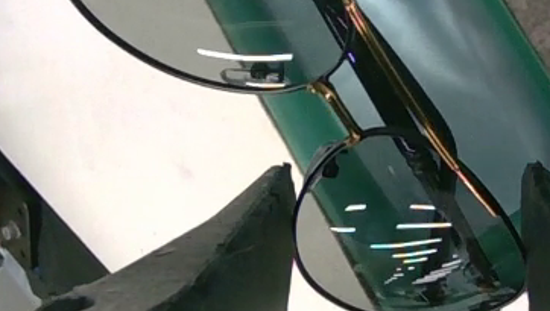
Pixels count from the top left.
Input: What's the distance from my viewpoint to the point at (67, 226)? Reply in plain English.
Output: The depth is 45.1 cm.
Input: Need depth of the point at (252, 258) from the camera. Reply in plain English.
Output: 10.7 cm or so.
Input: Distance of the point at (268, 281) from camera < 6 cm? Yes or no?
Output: No.
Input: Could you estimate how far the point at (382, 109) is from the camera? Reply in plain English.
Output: The point at (382, 109) sits about 13.0 cm away.
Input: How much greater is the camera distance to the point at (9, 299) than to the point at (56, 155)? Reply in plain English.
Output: Close to 15.8 cm.
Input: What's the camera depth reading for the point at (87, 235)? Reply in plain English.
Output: The depth is 42.9 cm.
